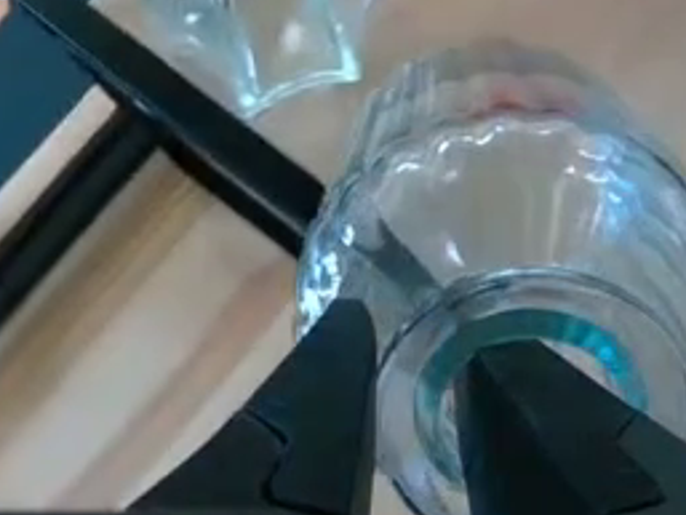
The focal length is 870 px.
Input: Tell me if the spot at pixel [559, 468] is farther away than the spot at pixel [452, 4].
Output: nope
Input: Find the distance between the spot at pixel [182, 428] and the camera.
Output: approx. 37.9 centimeters
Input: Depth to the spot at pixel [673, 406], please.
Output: approx. 10.8 centimeters
